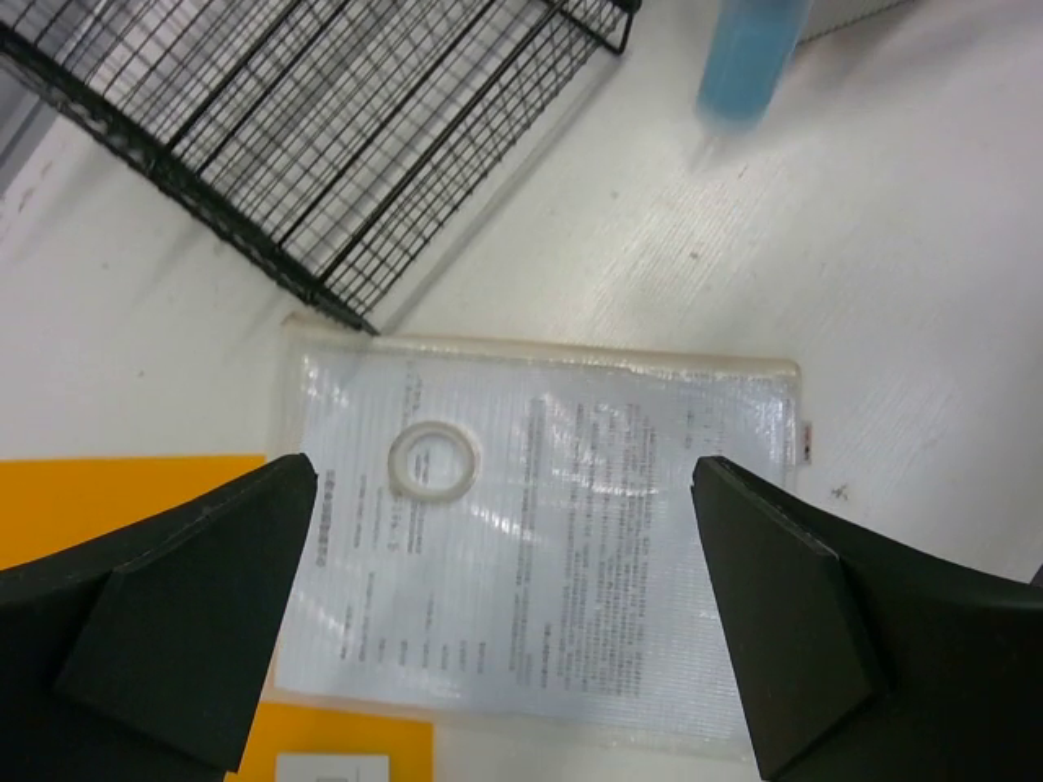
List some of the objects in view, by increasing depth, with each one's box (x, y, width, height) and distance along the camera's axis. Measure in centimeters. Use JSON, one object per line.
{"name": "document in plastic sleeve", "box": [275, 352, 520, 388], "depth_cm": 38.5}
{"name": "white plastic ring", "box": [388, 420, 91, 82], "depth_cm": 38.5}
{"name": "orange folder", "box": [0, 455, 433, 327], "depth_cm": 41.8}
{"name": "black wire basket", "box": [0, 0, 640, 332], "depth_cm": 42.1}

